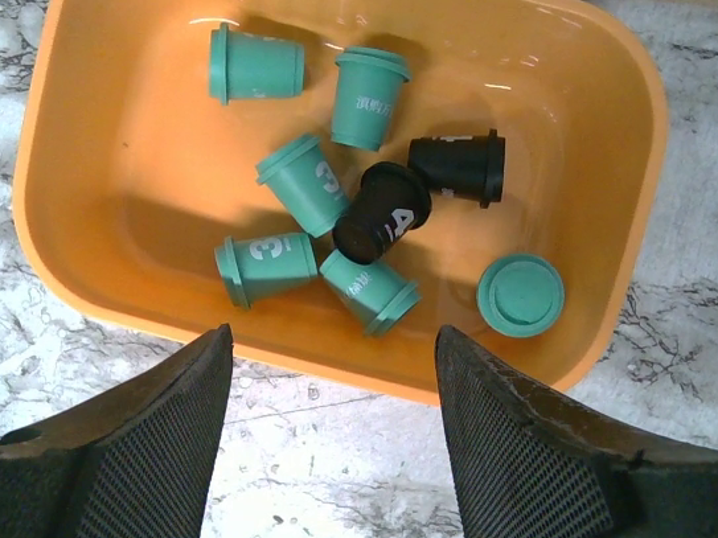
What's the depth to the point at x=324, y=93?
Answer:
Looks like 26.1 centimetres.
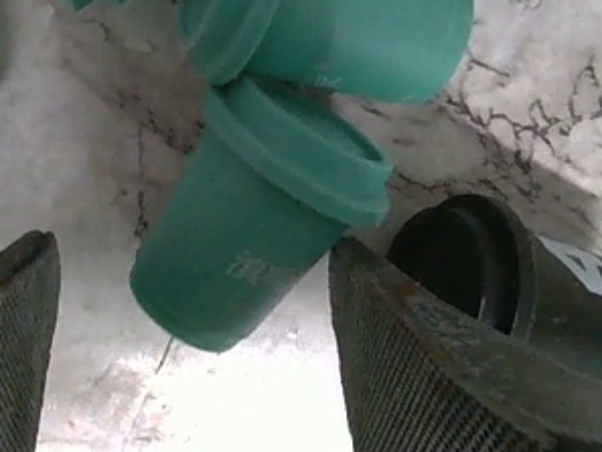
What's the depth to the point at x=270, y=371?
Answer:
Looks like 16.6 centimetres.
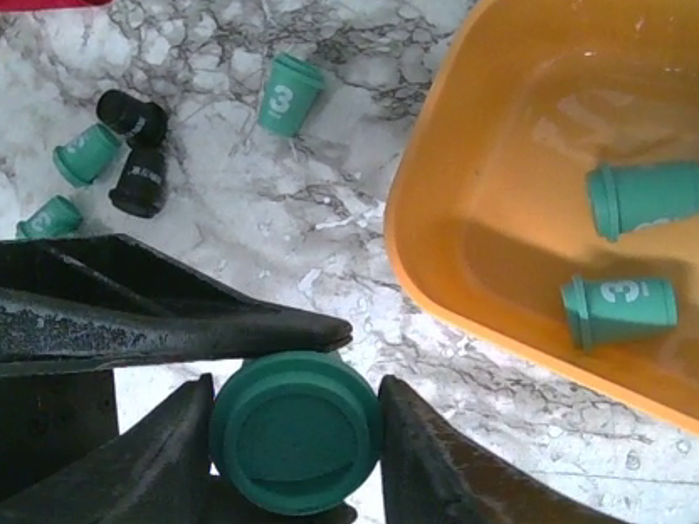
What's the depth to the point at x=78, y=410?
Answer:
Looks like 17.1 centimetres.
